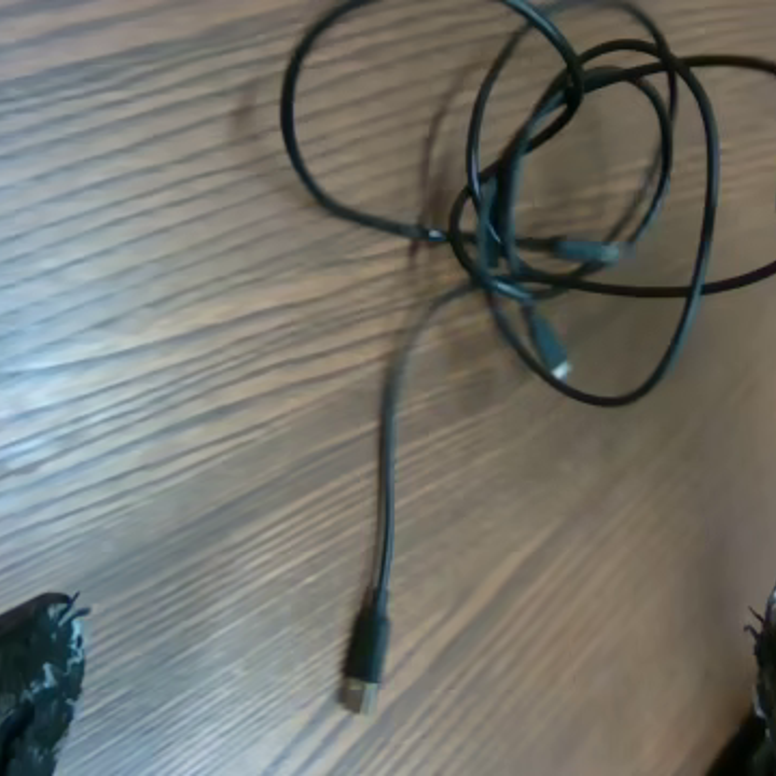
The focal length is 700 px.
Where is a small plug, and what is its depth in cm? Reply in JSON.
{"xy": [365, 664], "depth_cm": 29.4}
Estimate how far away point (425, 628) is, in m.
0.32
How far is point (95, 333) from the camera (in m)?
0.24
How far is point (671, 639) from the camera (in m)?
0.42
